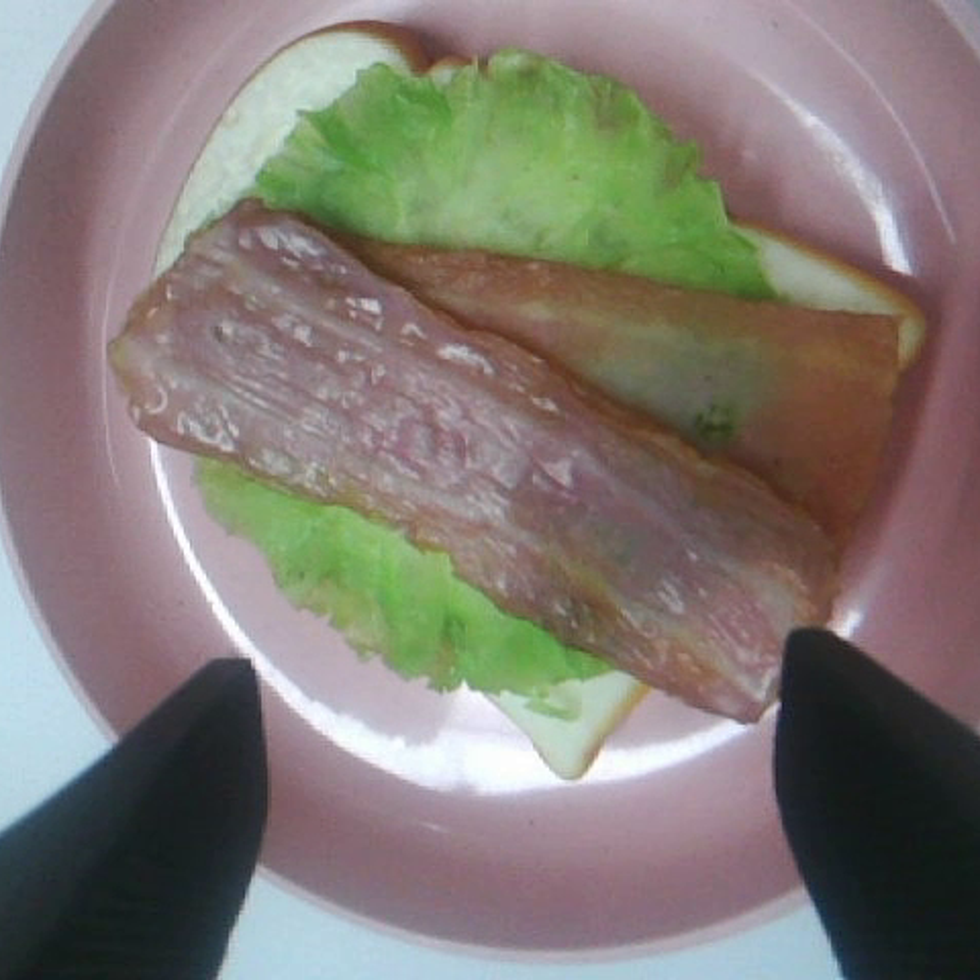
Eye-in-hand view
If this photo were mirrored horizontally, on which side of the gripper would the pinched strip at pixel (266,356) appear, left or right?
right
Taking the pinched strip as zero, is the gripper's sideways error toward the camera's left or right?
right
